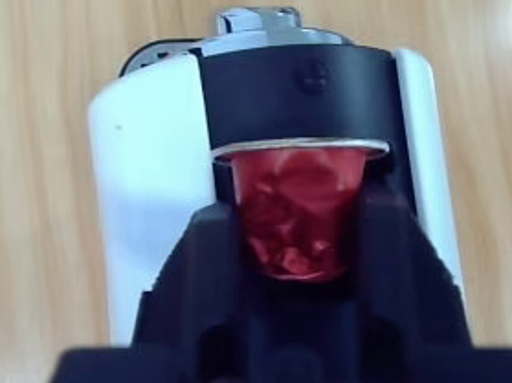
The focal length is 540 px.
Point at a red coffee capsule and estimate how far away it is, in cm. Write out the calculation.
Position in the image: (294, 217)
Opposite edges: (303, 143), (303, 283)
Apparent size = 283 - 143 = 140 px
Real size ≈ 3.0 cm
Depth = focal length * real size / apparent size = 540 * 3.0 / 140 = 11.6 cm
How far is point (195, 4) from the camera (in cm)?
33.8
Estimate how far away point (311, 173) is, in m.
0.116
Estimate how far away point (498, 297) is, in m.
0.387
